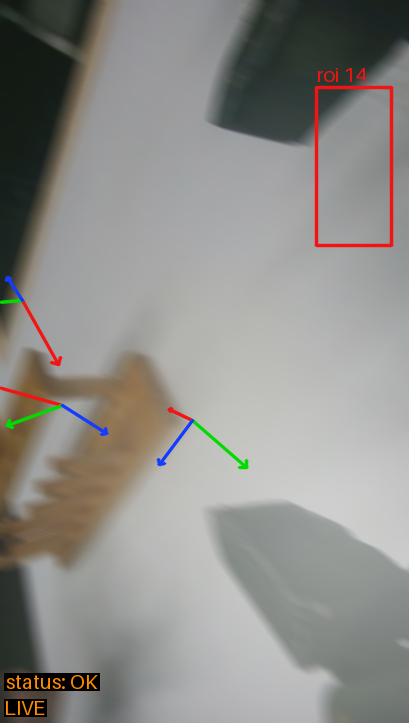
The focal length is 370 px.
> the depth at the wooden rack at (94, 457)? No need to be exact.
About 10 in
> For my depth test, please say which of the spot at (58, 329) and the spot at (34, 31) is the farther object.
The spot at (34, 31)
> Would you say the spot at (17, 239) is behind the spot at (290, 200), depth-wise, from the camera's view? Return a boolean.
True
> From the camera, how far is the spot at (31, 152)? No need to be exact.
About 74 in
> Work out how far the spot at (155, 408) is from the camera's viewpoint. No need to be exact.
About 10 in
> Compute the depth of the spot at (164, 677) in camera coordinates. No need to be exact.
About 10 in
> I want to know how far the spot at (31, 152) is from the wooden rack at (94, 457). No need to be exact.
About 84 in
